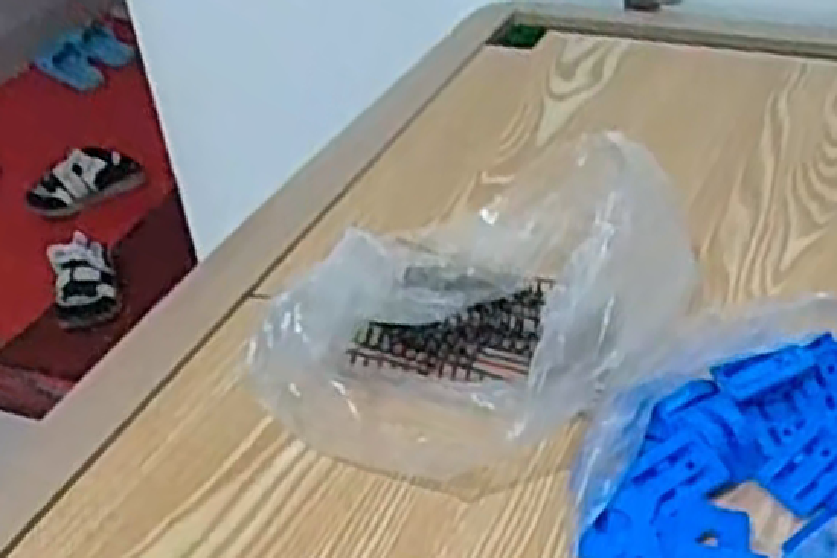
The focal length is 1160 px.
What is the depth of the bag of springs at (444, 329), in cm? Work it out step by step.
Endpoints: (313, 448), (654, 156)
Physical size ≈ 23.7 cm
Apparent size = √((654 − 313)² + (448 − 156)²) = 449 px
Depth = focal length × physical size / apparent size = 1160 × 23.7 / 449 = 61.2 cm
